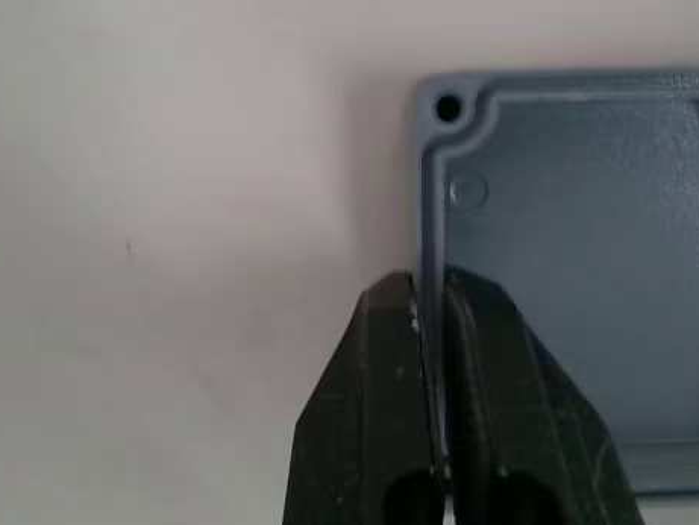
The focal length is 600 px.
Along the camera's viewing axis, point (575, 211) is 9.4 cm out.
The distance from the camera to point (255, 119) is 9.6 cm.
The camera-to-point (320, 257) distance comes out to 10.2 cm.
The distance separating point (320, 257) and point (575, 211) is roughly 4.2 cm.
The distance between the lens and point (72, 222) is 9.9 cm.
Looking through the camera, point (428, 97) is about 8.8 cm away.
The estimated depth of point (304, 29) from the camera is 9.2 cm.
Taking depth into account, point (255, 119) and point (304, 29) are 1.6 cm apart.
